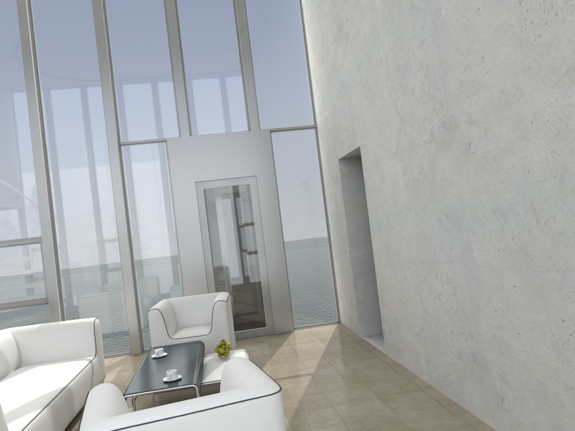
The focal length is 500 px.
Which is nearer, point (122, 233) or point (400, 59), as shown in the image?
point (400, 59)

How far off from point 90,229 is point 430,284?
4473 millimetres

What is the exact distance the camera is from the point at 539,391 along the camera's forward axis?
2538 millimetres

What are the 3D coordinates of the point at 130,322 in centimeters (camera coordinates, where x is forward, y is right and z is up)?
(628, -198, -135)

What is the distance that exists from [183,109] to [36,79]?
6.13ft

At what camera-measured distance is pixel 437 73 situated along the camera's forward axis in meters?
3.23

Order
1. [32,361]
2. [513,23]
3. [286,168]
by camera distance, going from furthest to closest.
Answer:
[286,168] > [32,361] > [513,23]

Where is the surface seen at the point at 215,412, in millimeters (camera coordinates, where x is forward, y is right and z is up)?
(2001, -290, -793)

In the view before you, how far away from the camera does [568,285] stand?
224cm

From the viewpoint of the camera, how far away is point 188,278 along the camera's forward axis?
6.40 metres

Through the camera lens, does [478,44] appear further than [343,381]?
No

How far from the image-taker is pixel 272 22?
682 centimetres

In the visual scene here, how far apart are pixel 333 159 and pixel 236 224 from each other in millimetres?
1537

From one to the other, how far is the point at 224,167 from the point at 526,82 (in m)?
4.61

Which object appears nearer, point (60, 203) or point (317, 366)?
point (317, 366)

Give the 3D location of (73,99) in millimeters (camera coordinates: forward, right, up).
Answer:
(6405, -2748, 1499)

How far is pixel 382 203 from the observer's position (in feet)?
14.9

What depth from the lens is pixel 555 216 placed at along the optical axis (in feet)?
7.46

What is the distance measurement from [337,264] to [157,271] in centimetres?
235

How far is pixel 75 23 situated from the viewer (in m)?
6.45

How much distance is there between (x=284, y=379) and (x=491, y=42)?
3.27 meters

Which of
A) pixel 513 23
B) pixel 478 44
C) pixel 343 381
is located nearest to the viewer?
pixel 513 23

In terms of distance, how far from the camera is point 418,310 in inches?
158
